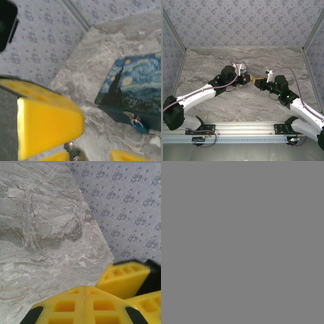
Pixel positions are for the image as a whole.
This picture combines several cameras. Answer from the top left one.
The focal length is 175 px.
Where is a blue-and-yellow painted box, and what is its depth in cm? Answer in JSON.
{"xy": [154, 86], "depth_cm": 28.7}
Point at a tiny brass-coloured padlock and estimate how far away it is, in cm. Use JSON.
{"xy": [133, 119], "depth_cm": 31.7}
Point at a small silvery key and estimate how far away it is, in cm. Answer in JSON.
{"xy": [76, 155], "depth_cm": 11.1}
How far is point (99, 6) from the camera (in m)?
0.734
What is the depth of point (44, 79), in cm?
79.5
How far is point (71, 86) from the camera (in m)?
0.612
